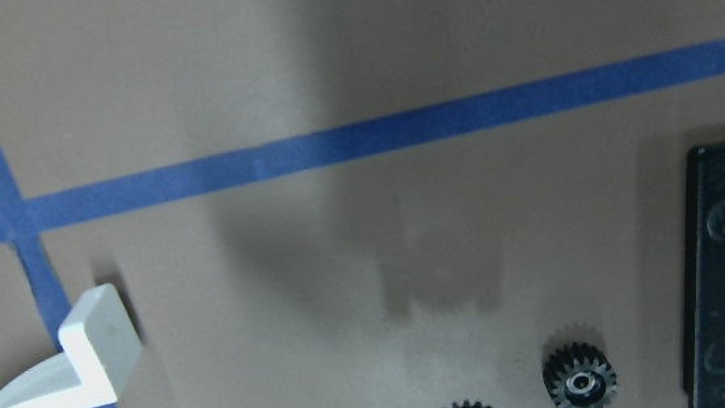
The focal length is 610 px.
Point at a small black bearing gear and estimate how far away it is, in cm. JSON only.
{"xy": [581, 382], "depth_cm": 19.6}
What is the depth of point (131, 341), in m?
0.181
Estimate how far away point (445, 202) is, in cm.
17.9
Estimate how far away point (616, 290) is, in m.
0.192
